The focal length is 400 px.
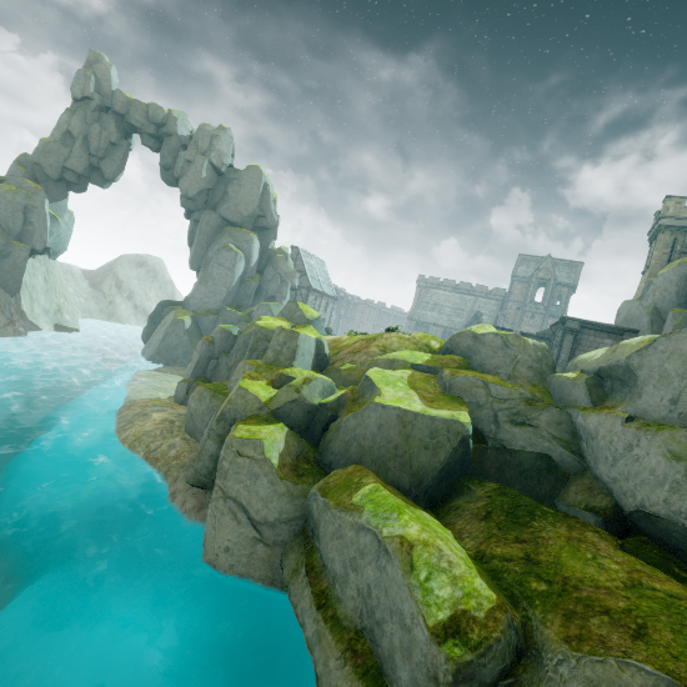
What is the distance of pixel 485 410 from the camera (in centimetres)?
1484

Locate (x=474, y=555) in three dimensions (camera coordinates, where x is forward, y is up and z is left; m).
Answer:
(9.49, -4.95, -3.05)

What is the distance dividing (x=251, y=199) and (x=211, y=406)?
36241 mm

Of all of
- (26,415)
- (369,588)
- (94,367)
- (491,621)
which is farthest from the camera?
(94,367)

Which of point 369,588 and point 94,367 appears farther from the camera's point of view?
point 94,367

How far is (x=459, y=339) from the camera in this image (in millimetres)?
18253

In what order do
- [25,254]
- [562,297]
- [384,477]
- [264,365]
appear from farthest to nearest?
[562,297], [25,254], [264,365], [384,477]

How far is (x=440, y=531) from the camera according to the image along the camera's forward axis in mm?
9604

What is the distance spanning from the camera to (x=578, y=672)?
6551 mm

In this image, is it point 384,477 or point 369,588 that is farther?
point 384,477

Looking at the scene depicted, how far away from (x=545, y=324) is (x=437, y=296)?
19.0 meters

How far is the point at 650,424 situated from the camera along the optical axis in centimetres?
1046

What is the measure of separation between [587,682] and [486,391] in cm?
943

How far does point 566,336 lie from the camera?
28163 millimetres

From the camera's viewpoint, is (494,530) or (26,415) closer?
(494,530)

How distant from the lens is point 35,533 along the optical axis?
16.6 meters

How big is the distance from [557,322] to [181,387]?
2691 centimetres

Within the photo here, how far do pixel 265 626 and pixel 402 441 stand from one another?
679 cm

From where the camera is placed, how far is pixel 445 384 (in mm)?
15568

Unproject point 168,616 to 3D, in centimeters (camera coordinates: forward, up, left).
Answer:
(1154, -779, 502)

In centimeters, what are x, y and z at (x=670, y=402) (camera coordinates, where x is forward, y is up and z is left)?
(1024, -150, -830)

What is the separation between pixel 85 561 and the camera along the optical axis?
14.4 m

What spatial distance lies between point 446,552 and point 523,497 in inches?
171
